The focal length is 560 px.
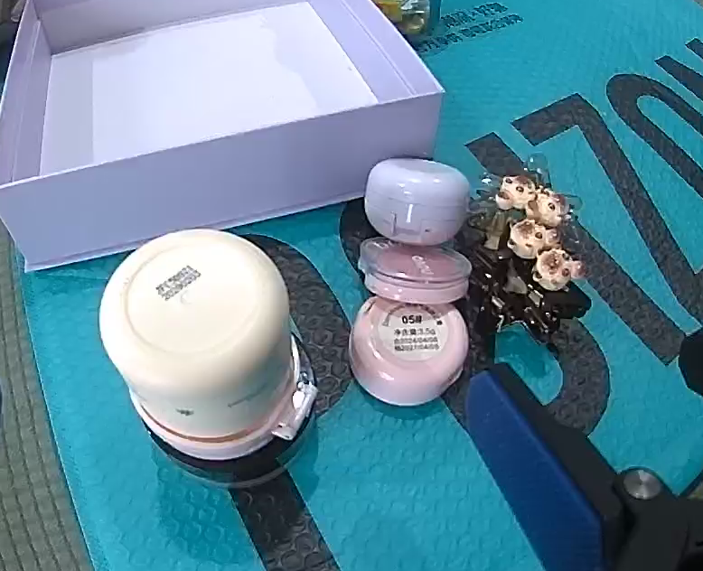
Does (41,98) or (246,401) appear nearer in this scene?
(246,401)

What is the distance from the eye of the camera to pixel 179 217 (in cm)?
25.5

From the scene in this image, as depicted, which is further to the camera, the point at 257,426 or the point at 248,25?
the point at 248,25

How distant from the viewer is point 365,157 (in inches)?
10.53

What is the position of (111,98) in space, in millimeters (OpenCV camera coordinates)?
(-155, -121, 324)

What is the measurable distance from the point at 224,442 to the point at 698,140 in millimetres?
369

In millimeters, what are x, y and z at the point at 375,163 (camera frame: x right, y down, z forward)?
(13, -60, 274)

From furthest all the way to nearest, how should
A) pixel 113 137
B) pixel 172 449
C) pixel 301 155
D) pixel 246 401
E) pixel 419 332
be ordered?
pixel 113 137, pixel 301 155, pixel 419 332, pixel 172 449, pixel 246 401

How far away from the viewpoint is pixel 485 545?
19.9cm

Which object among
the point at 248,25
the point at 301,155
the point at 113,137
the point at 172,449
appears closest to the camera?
the point at 172,449

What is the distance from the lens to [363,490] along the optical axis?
211 mm

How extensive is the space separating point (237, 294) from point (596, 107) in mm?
311

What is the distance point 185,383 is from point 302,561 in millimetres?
102

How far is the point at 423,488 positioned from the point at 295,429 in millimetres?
70

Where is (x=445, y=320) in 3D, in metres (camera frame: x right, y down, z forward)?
(0.040, 0.015, 0.232)

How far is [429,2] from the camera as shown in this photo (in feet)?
1.159

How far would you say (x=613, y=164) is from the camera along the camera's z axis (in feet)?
1.042

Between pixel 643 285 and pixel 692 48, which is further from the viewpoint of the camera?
pixel 692 48

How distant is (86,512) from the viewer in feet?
0.639

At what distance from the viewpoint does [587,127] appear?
334mm

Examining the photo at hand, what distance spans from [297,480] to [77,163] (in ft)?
0.719

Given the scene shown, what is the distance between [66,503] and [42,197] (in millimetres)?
135

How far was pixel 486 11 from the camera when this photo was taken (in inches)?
16.06
